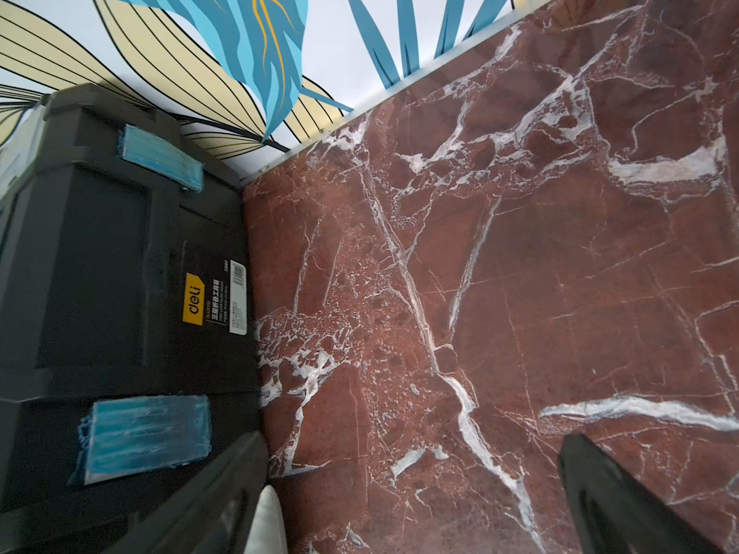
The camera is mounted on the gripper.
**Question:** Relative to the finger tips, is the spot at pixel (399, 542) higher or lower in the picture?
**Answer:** lower

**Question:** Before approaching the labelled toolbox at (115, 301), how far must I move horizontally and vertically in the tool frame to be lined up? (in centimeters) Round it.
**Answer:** 23 cm to the left / 4 cm down

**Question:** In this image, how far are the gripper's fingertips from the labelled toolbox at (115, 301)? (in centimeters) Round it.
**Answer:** roughly 27 cm

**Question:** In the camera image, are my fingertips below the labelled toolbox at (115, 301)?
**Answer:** yes

